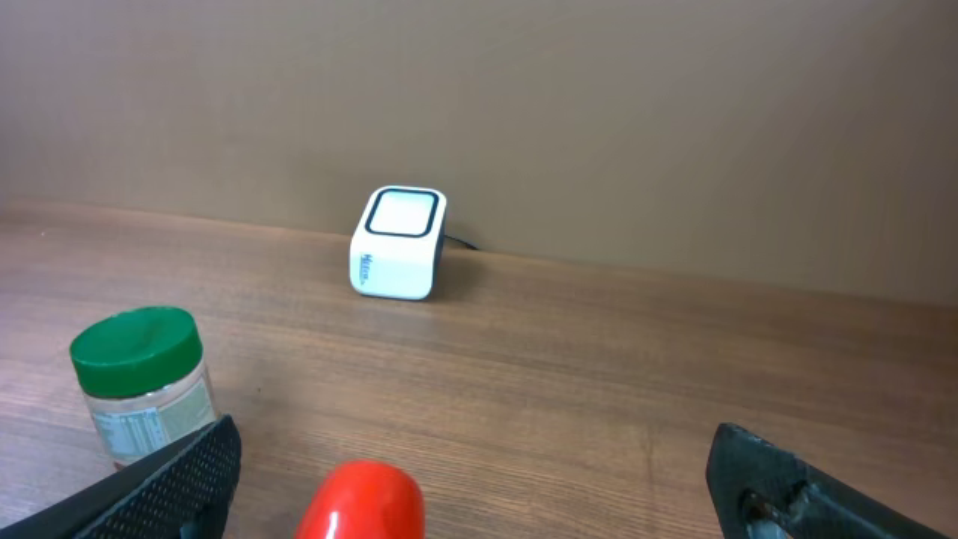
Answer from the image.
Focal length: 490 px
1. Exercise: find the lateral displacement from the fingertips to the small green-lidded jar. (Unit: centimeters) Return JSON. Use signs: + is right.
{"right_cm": -19.3}
